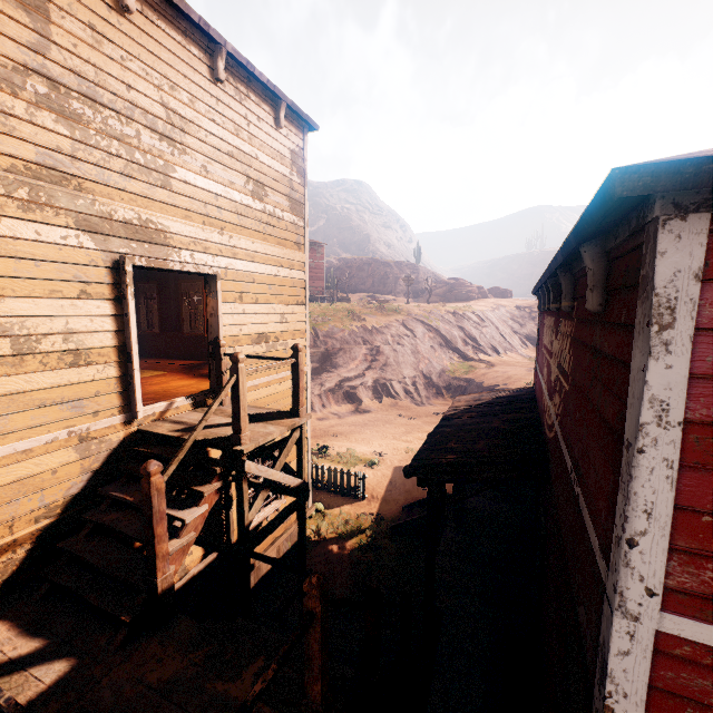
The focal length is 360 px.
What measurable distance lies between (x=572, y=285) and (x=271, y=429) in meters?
4.34

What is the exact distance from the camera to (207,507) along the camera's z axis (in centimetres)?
423

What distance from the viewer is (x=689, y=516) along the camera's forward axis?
1.71m

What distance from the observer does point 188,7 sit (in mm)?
5418

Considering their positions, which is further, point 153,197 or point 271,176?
point 271,176

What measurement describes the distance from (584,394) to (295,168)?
8048 mm

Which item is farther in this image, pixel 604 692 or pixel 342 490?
pixel 342 490

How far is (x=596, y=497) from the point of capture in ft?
8.11

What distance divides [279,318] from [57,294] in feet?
14.5

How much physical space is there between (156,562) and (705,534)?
4249mm

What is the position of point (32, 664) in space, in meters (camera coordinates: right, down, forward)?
(-2.92, 2.78, 3.22)

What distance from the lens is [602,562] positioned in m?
2.18

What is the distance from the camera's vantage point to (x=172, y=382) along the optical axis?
306 inches

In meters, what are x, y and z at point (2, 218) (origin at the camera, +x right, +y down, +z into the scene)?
(-3.79, -1.48, 3.82)

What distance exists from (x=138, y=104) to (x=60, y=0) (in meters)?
1.12

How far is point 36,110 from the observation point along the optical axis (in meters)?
4.02

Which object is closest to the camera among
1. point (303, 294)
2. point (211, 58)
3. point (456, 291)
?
point (211, 58)

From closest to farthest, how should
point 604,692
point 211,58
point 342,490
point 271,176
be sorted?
1. point 604,692
2. point 211,58
3. point 271,176
4. point 342,490

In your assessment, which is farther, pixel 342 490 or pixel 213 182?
pixel 342 490

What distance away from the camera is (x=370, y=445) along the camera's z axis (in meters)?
17.3

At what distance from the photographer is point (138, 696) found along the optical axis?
9.71 ft

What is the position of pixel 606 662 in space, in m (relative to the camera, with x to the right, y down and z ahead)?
(1.35, 1.65, 1.92)

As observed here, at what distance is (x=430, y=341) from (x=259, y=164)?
24.6m
